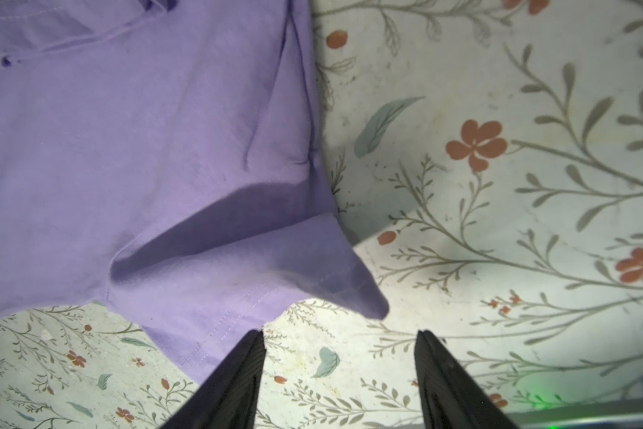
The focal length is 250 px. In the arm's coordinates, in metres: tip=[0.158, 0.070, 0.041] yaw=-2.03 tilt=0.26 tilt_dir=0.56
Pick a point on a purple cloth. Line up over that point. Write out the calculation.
Purple cloth: pixel (167, 205)
Where the gripper would land: (353, 285)
Offset right in the image ≈ -0.098 m
Offset up in the image ≈ 0.035 m
Image right, in the arm's axes = (cos(yaw), sin(yaw)) = (cos(-2.03), sin(-2.03)) = (-0.443, -0.896)
Image up, in the arm's axes = (-sin(yaw), cos(yaw)) = (0.896, -0.443)
Move = offset right × image right + offset up × image up = -0.098 × (-0.443, -0.896) + 0.035 × (0.896, -0.443) = (0.075, 0.072) m
New position = tip + move = (0.158, 0.070) + (0.075, 0.072) = (0.233, 0.142) m
Distance to move = √(0.075² + 0.072²) = 0.104 m
Lined up already (within 0.02 m)? 0.104 ≥ 0.02, so no
